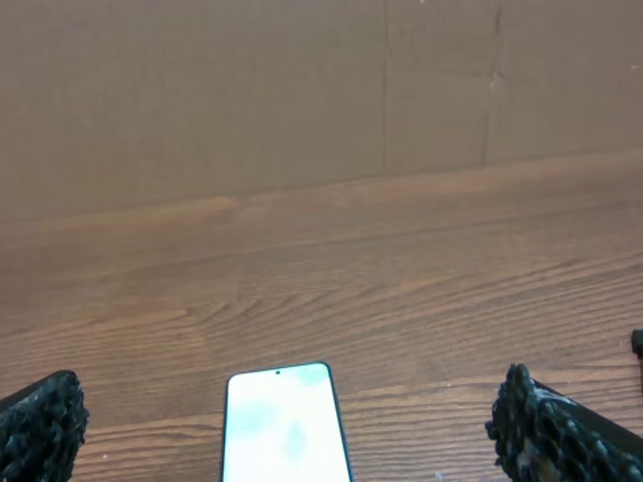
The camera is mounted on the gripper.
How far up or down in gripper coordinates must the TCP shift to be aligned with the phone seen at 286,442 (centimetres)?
15.9 centimetres down
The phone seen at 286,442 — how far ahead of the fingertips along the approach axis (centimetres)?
about 11.7 centimetres
